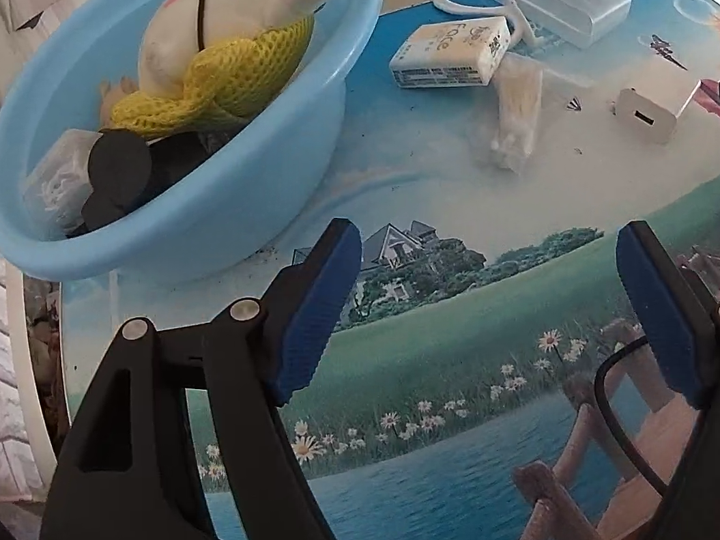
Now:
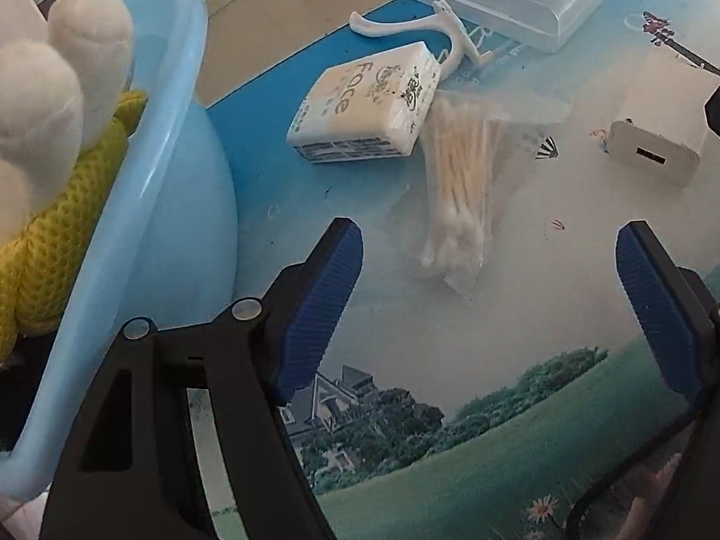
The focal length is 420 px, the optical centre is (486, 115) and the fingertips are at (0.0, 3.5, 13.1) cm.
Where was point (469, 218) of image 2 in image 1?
[524, 125]
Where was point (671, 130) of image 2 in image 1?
[662, 102]
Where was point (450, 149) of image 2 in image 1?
[514, 85]
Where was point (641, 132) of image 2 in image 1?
[641, 98]
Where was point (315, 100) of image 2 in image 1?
[417, 42]
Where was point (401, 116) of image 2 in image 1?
[488, 57]
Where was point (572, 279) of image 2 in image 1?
[584, 184]
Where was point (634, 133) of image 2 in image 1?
[635, 99]
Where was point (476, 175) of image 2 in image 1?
[530, 102]
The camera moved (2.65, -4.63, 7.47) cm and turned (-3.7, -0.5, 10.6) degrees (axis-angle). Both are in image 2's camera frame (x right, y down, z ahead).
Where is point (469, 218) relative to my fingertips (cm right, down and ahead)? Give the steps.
Same point in image 1: (524, 125)
Lens distortion: small
Corrected for the turn = (524, 125) rotated by (3.7, 0.5, -10.6) degrees = (526, 91)
Disparity in y = 91 − 218 = -127 px
Pixels from centre = 91 − 115 = -24 px
Depth = (focal length × move down − pixels from centre × move ahead) / disparity = (420 × (-4.63) − (-24) × 7.47) / (-127) = (-1944.6 − (-179.28)) / (-127) = -1765.32 / (-127) = 13.9 cm
Right of the camera = (x − centre x) × depth / focal length = (469 − 486) × 13.9 / 420 = -0.6 cm
Down from the camera = (y − centre y) × depth / focal length = (218 − 115) × 13.9 / 420 = 3.4 cm
From the fingertips = (right, down, depth) − fingertips = (-0.6, 3.4, 13.9) − (0.0, 3.5, 13.1) = (-0.6, -0.1, 0.8) cm
Between the fingers? maybe
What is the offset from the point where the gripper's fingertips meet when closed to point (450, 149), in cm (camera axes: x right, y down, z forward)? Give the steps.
Same point in image 1: (514, 85)
Lens distortion: small
Corrected for the turn = (514, 85) rotated by (3.7, 0.5, -10.6) degrees = (509, 53)
Disparity in y = 53 − 149 = -96 px
Pixels from centre = 53 − 115 = -62 px
Depth = (focal length × move down − pixels from centre × move ahead) / disparity = (420 × (-4.63) − (-62) × 7.47) / (-96) = (-1944.6 − (-463.14)) / (-96) = -1481.46 / (-96) = 15.4 cm
Right of the camera = (x − centre x) × depth / focal length = (450 − 486) × 15.4 / 420 = -1.3 cm
Down from the camera = (y − centre y) × depth / focal length = (149 − 115) × 15.4 / 420 = 1.2 cm
From the fingertips = (right, down, depth) − fingertips = (-1.3, 1.2, 15.4) − (0.0, 3.5, 13.1) = (-1.3, -2.3, 2.3) cm
Between the fingers? no
